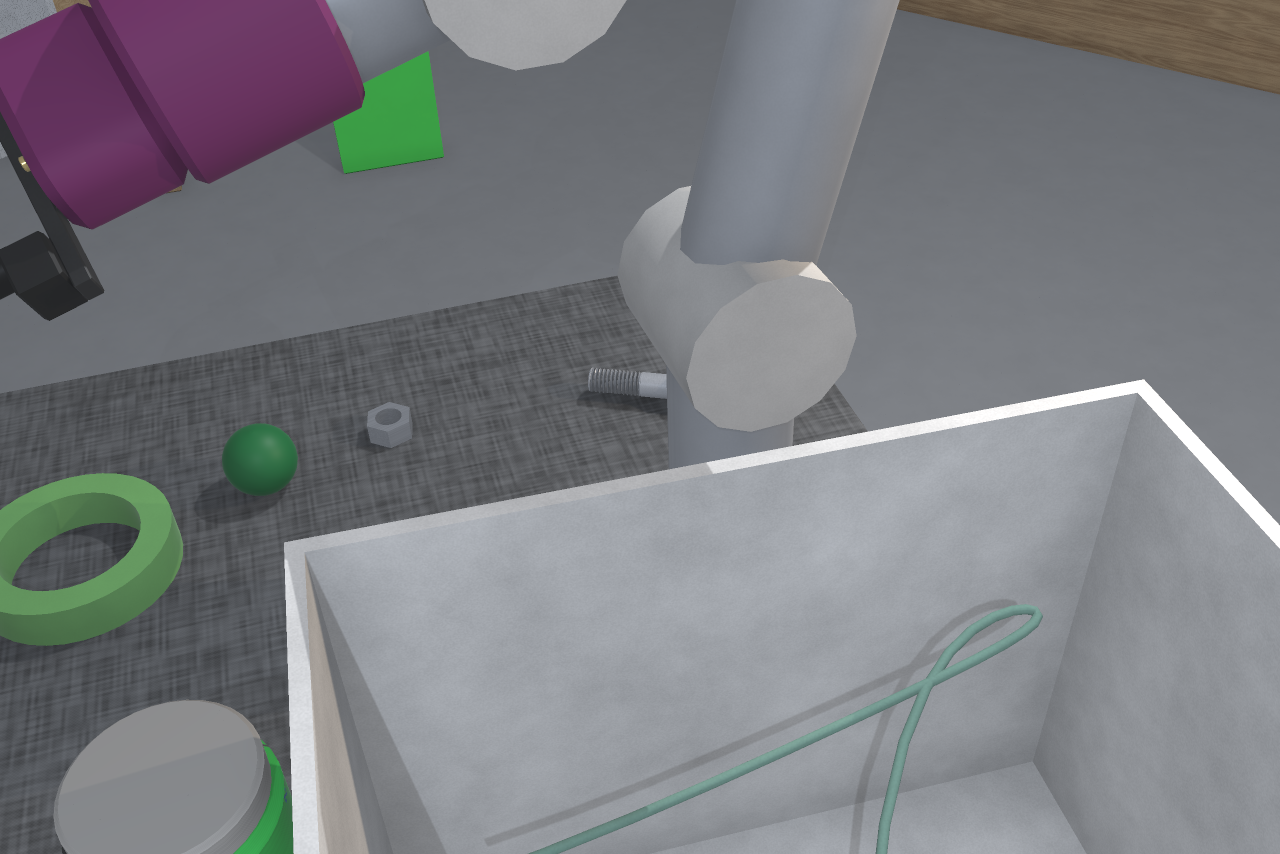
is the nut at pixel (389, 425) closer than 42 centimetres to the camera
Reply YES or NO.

NO.

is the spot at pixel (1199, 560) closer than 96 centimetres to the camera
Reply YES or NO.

YES.

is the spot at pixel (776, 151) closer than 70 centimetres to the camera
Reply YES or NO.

YES.

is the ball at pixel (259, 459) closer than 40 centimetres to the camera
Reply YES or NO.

NO.

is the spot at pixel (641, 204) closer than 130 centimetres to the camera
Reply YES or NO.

NO.

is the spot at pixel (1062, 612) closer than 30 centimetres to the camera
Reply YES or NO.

NO.

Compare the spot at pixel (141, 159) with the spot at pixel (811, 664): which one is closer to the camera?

spot at pixel (141, 159)

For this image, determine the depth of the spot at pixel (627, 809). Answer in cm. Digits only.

51.6

